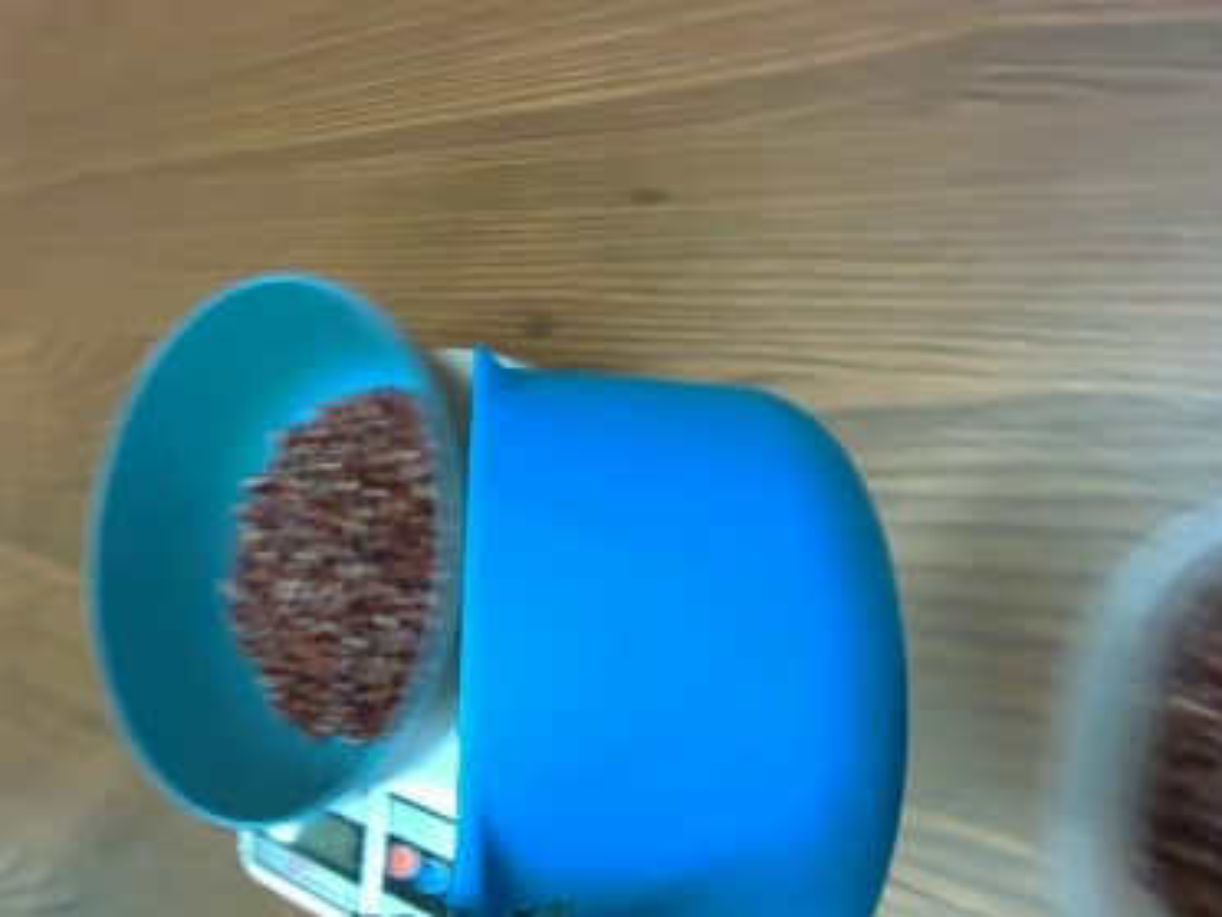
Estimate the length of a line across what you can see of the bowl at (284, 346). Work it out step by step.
Actual size ≈ 16.7 cm
Opposite edges: (272, 277), (272, 823)
Size in pixels = 823 − 277 = 546 px
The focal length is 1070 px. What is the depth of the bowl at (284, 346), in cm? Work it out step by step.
Distance from the camera = focal length × actual size / size in pixels = 1070 × 16.7 / 546 = 32.7 cm
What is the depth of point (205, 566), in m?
0.39
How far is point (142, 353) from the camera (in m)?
0.54
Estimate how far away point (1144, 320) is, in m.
0.27
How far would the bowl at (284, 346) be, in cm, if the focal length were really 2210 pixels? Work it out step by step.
Distance from the camera = focal length × actual size / size in pixels = 2210 × 16.7 / 546 = 67.6 cm
